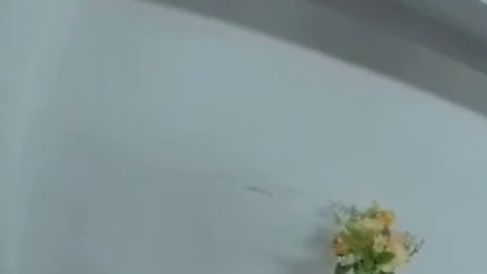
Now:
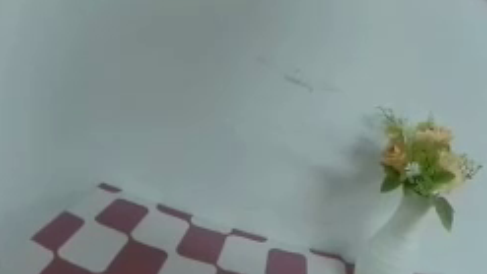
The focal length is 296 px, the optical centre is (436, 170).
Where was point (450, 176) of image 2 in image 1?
[391, 256]
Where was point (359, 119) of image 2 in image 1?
[315, 213]
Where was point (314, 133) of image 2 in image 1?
[277, 230]
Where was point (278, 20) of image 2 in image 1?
[233, 141]
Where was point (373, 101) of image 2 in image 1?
[325, 196]
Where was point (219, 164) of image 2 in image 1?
[204, 264]
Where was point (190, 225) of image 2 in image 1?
out of view
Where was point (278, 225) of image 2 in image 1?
out of view
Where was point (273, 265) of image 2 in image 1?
out of view
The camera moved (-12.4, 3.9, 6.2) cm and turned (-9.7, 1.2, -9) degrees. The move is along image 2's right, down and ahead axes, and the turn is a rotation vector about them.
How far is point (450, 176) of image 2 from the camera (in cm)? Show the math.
Same point in image 1: (391, 256)
Lens distortion: small
Without the rotation = (391, 256) rotated by (9.7, -1.2, 9) degrees = (377, 196)
Disparity in x = 377 - 450 = -73 px
Pixels from centre = 377 - 436 = -59 px
Depth = (focal length · move right - pixels from centre · move ahead) / disparity = (296 · (-12.4) - (-59) · 6.2) / (-73) = (-3670.4 - (-365.8)) / (-73) = -3304.6 / (-73) = 45.3 cm
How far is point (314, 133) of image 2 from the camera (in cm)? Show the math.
Same point in image 1: (277, 230)
Lens distortion: too large to triangulate
Estimated depth ≈ 47.9 cm
